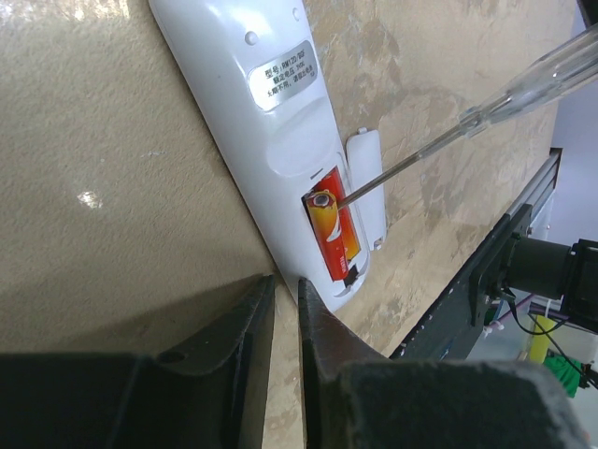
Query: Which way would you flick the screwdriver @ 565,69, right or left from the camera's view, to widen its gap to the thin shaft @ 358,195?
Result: Right
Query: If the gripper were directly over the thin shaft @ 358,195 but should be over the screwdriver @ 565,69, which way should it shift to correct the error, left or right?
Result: Right
